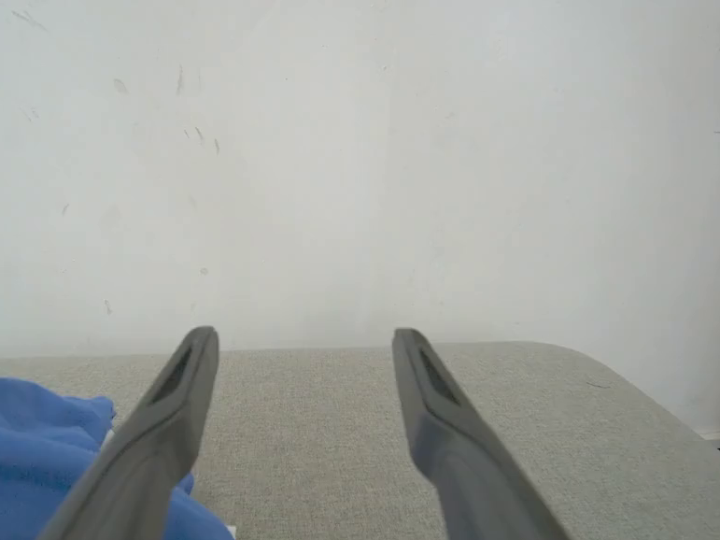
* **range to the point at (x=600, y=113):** 59 cm
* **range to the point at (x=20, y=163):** 47 cm
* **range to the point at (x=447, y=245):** 61 cm
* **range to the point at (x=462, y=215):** 60 cm
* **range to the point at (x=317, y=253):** 58 cm
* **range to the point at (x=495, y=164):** 59 cm
